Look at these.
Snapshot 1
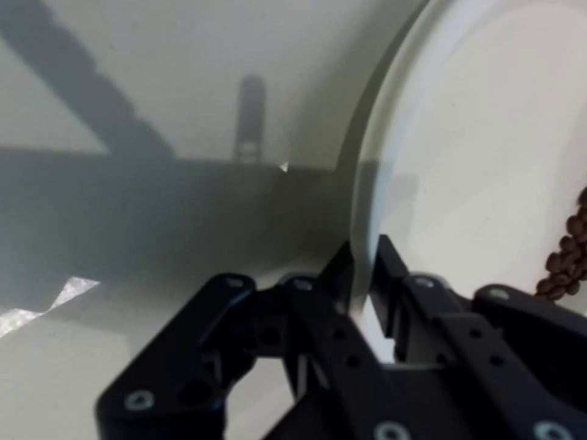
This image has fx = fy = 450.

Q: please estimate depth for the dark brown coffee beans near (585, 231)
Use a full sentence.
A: From the viewpoint of this photo, the dark brown coffee beans near (585, 231) are 0.241 metres away.
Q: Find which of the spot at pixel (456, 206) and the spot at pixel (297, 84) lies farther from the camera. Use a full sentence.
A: Depth comparison of the spot at pixel (456, 206) and the spot at pixel (297, 84): the farther is the spot at pixel (456, 206).
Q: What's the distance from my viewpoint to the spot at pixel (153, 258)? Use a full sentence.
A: The camera depth at the spot at pixel (153, 258) is 0.138 metres.
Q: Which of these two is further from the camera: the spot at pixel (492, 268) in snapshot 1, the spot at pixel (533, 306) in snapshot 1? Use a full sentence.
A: Given the spot at pixel (492, 268) in snapshot 1 and the spot at pixel (533, 306) in snapshot 1, the farther one from the lens is the spot at pixel (492, 268) in snapshot 1.
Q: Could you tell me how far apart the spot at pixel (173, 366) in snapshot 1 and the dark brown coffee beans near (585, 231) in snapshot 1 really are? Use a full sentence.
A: In the real scene, the spot at pixel (173, 366) in snapshot 1 and the dark brown coffee beans near (585, 231) in snapshot 1 are separated by 0.233 metres, point to point.
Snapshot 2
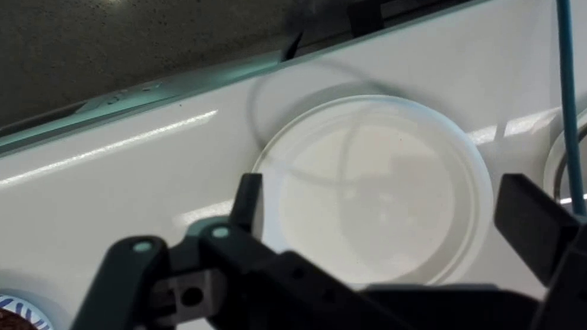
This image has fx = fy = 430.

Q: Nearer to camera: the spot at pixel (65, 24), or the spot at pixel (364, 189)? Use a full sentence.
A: In the depth comparison of the spot at pixel (65, 24) and the spot at pixel (364, 189), the closer one is the spot at pixel (364, 189).
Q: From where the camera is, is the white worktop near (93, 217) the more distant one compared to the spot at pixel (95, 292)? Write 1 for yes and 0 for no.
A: 1
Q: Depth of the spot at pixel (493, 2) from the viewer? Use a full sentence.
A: From the lens, the spot at pixel (493, 2) is about 0.341 metres away.
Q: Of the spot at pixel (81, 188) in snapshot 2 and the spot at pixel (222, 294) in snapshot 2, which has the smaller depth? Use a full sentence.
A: Comparing how far the spot at pixel (81, 188) in snapshot 2 and the spot at pixel (222, 294) in snapshot 2 are from the camera, the nearer is the spot at pixel (222, 294) in snapshot 2.
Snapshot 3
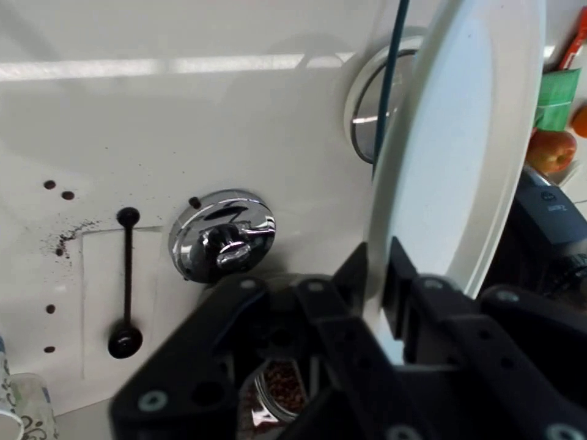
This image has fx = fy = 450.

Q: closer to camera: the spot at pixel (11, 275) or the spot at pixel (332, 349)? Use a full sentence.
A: Weighing the spot at pixel (11, 275) against the spot at pixel (332, 349) for camera distance, the nearer is the spot at pixel (332, 349).
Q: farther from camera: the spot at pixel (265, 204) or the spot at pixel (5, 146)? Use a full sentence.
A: Seen from the camera, of the spot at pixel (265, 204) and the spot at pixel (5, 146) the further one is the spot at pixel (265, 204).
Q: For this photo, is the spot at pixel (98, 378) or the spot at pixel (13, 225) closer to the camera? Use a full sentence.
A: The nearer to the camera, of the spot at pixel (98, 378) and the spot at pixel (13, 225), is the spot at pixel (13, 225).
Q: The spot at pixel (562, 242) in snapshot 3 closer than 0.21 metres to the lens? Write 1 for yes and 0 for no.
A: 0
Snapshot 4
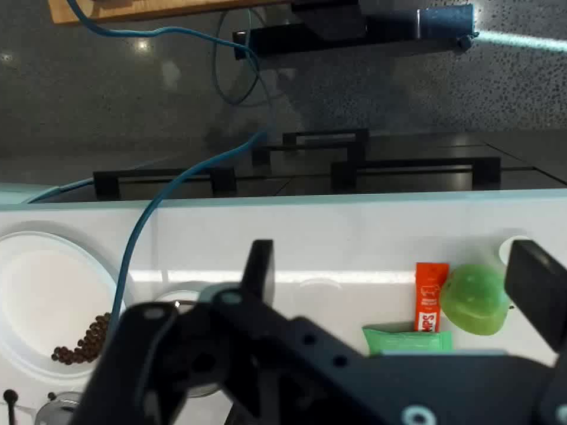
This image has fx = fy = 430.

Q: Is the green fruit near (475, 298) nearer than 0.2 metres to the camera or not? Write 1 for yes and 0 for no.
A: 0
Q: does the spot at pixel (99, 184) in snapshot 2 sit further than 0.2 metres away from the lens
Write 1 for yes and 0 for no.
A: 1
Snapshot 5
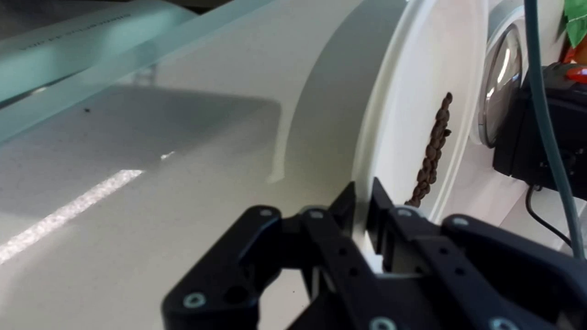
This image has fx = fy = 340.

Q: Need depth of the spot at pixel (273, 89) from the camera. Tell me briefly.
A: The spot at pixel (273, 89) sits 0.185 metres from the camera.
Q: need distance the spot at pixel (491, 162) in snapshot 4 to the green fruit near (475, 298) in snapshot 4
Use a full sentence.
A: The estimated distance from the green fruit near (475, 298) in snapshot 4 to the spot at pixel (491, 162) in snapshot 4 is 0.263 metres.
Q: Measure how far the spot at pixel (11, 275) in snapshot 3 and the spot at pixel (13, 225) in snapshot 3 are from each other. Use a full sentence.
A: Going straight from the spot at pixel (11, 275) in snapshot 3 to the spot at pixel (13, 225) in snapshot 3 covers 0.060 metres.
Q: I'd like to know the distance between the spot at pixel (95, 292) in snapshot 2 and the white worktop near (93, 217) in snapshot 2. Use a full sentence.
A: The segment joining the spot at pixel (95, 292) in snapshot 2 and the white worktop near (93, 217) in snapshot 2 has a length of 0.371 metres.
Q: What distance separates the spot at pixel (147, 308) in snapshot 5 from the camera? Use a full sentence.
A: The camera depth at the spot at pixel (147, 308) in snapshot 5 is 0.179 metres.
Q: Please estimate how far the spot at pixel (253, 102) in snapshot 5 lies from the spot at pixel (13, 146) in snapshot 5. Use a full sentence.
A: Going straight from the spot at pixel (253, 102) in snapshot 5 to the spot at pixel (13, 146) in snapshot 5 covers 0.102 metres.
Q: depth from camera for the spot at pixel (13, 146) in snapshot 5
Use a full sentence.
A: The camera's distance to the spot at pixel (13, 146) in snapshot 5 comes out to 0.118 metres.
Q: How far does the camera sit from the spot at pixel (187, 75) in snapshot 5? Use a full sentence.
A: The distance from the camera to the spot at pixel (187, 75) in snapshot 5 is 0.151 metres.
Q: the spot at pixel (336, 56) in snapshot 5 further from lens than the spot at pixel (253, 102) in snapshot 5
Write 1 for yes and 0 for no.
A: 1
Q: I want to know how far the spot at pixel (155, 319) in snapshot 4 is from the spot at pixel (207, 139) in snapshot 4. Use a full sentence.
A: As the crow flies, the spot at pixel (155, 319) in snapshot 4 to the spot at pixel (207, 139) in snapshot 4 is 1.298 metres.
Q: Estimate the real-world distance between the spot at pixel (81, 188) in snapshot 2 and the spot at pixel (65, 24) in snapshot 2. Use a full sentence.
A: Taking depth into account, the spot at pixel (81, 188) in snapshot 2 and the spot at pixel (65, 24) in snapshot 2 are 0.954 metres apart.
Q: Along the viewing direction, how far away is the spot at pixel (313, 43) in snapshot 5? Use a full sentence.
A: The camera's distance to the spot at pixel (313, 43) in snapshot 5 comes out to 0.192 metres.
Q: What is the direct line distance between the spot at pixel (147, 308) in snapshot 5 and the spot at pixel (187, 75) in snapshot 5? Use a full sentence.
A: A straight line from the spot at pixel (147, 308) in snapshot 5 to the spot at pixel (187, 75) in snapshot 5 would be 0.124 metres long.
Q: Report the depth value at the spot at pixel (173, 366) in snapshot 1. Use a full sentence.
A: The z-distance from the camera to the spot at pixel (173, 366) in snapshot 1 is 0.092 metres.
